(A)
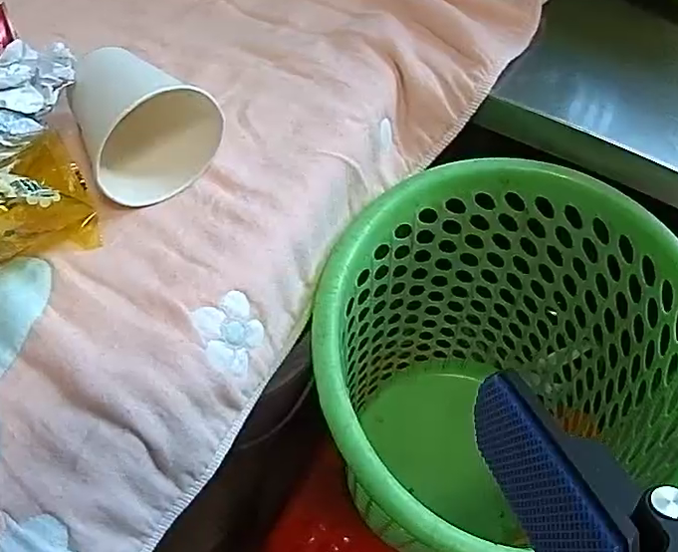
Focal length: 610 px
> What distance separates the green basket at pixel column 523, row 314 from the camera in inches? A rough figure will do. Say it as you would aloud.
twenty inches
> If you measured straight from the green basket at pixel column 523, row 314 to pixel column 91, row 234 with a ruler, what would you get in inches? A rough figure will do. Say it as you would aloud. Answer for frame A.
fourteen inches
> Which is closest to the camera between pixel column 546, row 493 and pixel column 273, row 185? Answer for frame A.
pixel column 546, row 493
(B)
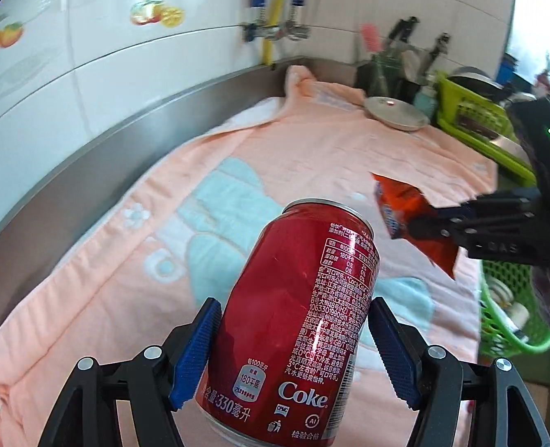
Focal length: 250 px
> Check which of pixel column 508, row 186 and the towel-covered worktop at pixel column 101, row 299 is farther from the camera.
pixel column 508, row 186
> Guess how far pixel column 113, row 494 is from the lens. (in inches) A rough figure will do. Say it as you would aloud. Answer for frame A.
nine inches
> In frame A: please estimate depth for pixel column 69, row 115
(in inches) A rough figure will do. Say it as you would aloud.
twelve inches
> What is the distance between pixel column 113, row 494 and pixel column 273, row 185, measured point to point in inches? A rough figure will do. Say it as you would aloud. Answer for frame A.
seven inches
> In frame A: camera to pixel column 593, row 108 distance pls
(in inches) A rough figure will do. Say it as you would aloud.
sixteen inches
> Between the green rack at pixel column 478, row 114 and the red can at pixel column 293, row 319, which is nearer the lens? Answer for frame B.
the red can
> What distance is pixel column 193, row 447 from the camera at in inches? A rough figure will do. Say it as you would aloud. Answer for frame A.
eleven inches
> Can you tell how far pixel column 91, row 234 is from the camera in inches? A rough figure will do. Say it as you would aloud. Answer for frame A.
twelve inches
